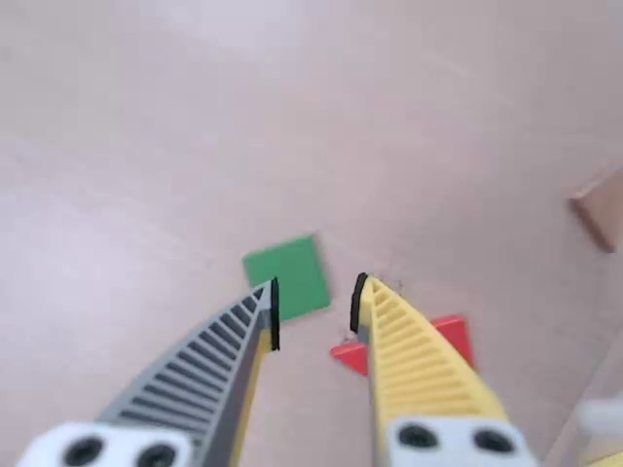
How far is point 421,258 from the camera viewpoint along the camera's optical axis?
0.224m

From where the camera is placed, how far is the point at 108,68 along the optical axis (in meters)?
0.213

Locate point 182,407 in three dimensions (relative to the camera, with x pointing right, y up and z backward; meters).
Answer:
(-0.021, -0.032, -0.080)

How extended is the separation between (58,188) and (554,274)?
251 mm

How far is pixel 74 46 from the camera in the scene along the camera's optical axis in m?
0.211

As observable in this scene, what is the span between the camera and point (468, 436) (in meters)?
0.073

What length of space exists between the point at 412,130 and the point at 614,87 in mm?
102

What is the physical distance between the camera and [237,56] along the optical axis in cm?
21.3

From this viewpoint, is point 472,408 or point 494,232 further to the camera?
point 494,232

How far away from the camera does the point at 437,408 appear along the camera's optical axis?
0.081m

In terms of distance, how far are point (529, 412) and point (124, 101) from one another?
0.258 m

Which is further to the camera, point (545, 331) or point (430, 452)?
point (545, 331)

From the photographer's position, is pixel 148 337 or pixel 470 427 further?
pixel 148 337

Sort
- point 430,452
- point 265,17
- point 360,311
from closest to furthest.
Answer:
1. point 430,452
2. point 360,311
3. point 265,17

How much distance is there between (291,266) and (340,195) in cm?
4.3

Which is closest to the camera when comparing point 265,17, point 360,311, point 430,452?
point 430,452

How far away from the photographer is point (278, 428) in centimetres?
22.5

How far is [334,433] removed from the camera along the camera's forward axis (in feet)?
0.747

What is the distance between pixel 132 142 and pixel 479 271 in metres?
0.184

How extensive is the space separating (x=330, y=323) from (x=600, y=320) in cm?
13.8

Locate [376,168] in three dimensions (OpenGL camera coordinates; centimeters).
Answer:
(3.7, 3.0, -21.9)

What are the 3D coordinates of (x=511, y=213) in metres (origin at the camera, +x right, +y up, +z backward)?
(0.105, 0.007, -0.223)

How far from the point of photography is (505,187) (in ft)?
0.726
